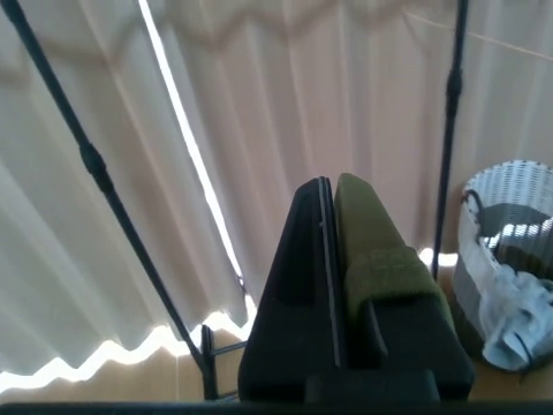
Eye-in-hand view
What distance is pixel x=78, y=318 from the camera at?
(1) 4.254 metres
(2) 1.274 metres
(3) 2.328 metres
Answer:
(2) 1.274 metres
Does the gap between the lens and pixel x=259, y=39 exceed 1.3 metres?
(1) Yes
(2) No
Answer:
(2) No
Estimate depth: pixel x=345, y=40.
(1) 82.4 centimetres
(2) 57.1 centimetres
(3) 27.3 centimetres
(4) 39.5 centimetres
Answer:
(1) 82.4 centimetres
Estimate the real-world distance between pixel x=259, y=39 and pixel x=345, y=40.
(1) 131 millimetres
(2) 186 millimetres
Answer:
(2) 186 millimetres
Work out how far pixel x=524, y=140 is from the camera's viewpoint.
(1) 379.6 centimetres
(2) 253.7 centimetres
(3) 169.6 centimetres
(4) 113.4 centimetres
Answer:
(4) 113.4 centimetres
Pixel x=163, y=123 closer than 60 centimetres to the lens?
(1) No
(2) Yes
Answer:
(1) No
